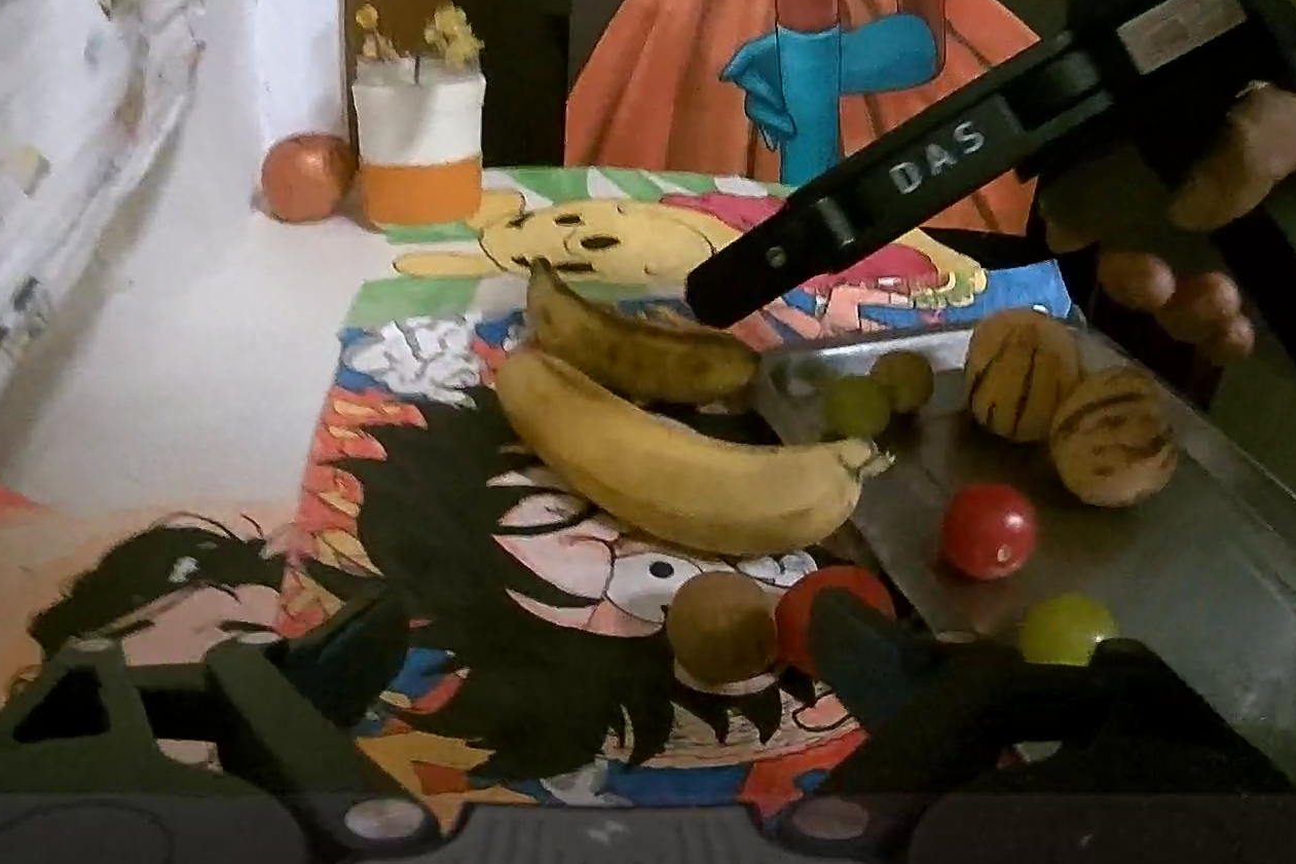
1. closer to camera: the small brown fruit at [1021, 357] or the red tomato at [987, 519]?
the red tomato
2. between the metal tray at [1226, 574] and the brown round fruit at [724, 635] which is further from camera
the metal tray
3. 4 cm of clearance, enough for the brown round fruit at [724, 635]?
yes
